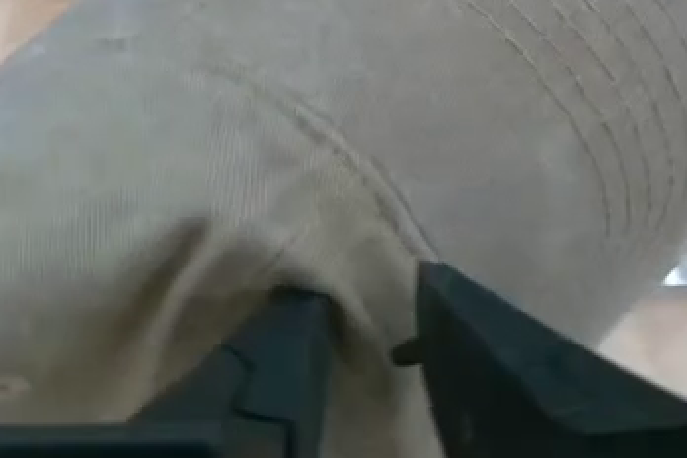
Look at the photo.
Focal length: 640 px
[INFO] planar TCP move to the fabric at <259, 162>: left 18 millimeters, then up 18 millimeters
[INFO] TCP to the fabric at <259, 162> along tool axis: 8 millimeters
